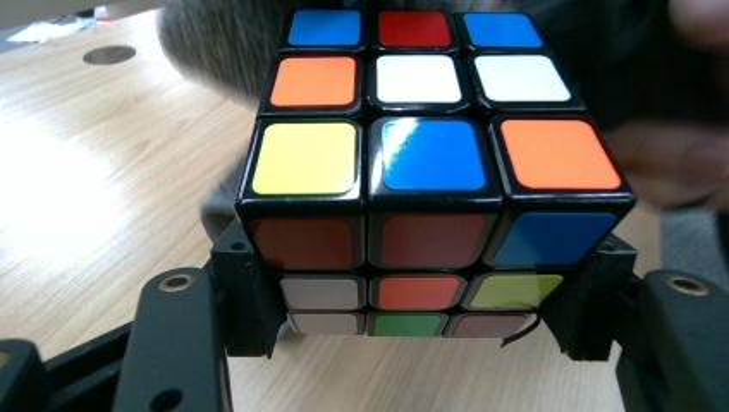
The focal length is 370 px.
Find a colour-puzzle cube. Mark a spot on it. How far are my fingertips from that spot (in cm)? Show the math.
Where the fingertips would meet: at (397, 212), depth ≈ 11.2 cm
Colour-puzzle cube: at (434, 196), depth ≈ 6.1 cm
Forward = object depth − fingertip depth = 6.1 − 11.2 = -5.1 cm
Right of the fingertips ≈ 0.2 cm
Down from the fingertips ≈ -0.4 cm
Straight-line distance = √(forward² + right² + down²) = √((-5.1)² + 0.2² + (-0.4)²) = 5.1 cm
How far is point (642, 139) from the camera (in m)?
0.128
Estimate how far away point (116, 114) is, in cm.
30.8
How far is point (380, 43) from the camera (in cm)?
8.4
